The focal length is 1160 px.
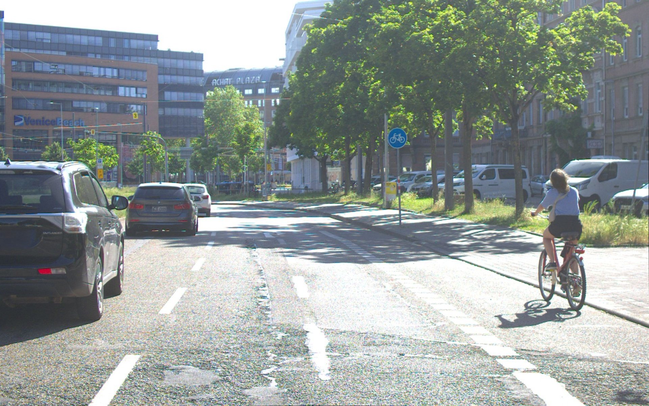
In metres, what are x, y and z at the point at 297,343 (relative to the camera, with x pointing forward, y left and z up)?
(10.75, 0.23, -1.33)

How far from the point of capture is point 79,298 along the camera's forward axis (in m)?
10.9

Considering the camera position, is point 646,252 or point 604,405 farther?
point 646,252

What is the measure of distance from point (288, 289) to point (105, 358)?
20.0ft

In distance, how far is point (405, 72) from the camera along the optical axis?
38743mm

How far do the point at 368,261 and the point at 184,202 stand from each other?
917 centimetres

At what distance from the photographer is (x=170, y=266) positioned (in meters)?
19.4

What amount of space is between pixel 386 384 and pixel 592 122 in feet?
237

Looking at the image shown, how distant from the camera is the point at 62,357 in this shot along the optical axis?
1007 centimetres

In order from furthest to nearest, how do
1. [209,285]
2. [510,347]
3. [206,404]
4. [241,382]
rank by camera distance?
1. [209,285]
2. [510,347]
3. [241,382]
4. [206,404]

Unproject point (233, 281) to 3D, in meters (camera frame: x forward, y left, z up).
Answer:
(16.92, 1.30, -1.20)

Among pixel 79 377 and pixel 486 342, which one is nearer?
pixel 79 377

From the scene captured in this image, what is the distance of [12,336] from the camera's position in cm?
1102

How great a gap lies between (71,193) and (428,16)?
2520cm

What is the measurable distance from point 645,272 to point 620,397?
1067cm

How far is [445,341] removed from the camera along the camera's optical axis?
11.2 m

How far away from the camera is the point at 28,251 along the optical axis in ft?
35.1

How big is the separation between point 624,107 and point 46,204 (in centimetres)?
6682

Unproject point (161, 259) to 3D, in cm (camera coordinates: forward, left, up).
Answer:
(2120, 294, -110)

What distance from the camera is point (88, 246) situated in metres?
11.0

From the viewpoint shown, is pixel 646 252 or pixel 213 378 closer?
pixel 213 378

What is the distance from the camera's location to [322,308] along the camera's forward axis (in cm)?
1366

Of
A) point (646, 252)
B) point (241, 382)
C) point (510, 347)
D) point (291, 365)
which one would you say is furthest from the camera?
point (646, 252)
